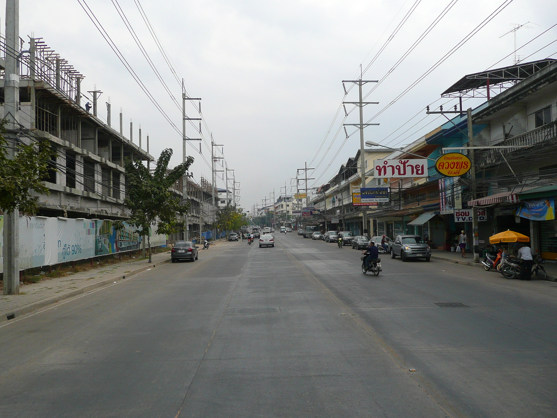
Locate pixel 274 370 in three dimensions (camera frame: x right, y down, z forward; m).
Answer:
(-0.06, 2.30, 6.16)

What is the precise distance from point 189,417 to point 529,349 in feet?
18.7

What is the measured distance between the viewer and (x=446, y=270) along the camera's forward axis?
22.0 meters

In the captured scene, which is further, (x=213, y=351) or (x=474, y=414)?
(x=213, y=351)

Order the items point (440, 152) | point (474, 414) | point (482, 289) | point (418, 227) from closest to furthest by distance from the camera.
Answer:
point (474, 414) < point (482, 289) < point (440, 152) < point (418, 227)

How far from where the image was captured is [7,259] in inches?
547

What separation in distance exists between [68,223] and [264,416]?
2046 cm

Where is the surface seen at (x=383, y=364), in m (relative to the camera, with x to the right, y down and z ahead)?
(1.54, 2.28, 6.41)

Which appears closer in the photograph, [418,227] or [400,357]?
[400,357]

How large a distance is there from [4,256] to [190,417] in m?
12.2

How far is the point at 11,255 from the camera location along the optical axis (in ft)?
45.4

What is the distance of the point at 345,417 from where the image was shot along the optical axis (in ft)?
15.0

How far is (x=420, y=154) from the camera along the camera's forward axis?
133 feet

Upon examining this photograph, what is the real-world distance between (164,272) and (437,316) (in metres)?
16.4

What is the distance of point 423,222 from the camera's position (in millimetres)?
36211

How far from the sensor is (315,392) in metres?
5.30

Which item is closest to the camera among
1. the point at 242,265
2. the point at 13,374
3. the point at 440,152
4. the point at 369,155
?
the point at 13,374

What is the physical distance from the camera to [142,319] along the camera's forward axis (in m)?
10.2

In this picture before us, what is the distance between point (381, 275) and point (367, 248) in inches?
53.0

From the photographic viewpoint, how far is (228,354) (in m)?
7.04

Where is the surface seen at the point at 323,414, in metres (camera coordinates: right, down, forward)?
(0.48, 2.20, 4.64)

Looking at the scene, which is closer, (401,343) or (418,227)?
(401,343)

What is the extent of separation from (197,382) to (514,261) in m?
16.8
